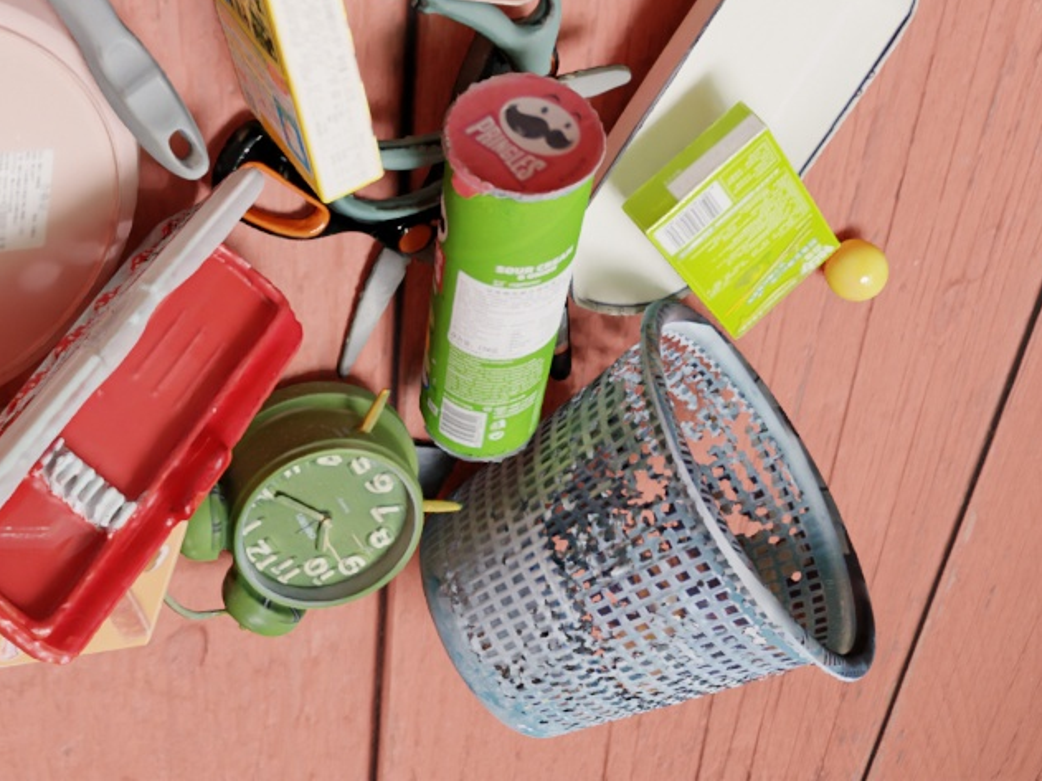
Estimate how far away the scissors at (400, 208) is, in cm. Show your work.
Edge pixels: (552, 1), (336, 374)
Actual span across the view ~ 21.7 cm
Span in the image = sqrt((552 - 336)**2 + (374 - 1)**2) = 431 px
Focal length ~ 1520 px
Distance = focal length * actual span / span in the image = 1520 * 21.7 / 431 = 76.5 cm
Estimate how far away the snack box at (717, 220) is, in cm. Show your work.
Edge pixels: (682, 149), (798, 285)
Actual span across the view ~ 9.9 cm
Span in the image = sqrt((798 - 682)**2 + (285 - 149)**2) = 179 px
Distance = focal length * actual span / span in the image = 1520 * 9.9 / 179 = 84.1 cm
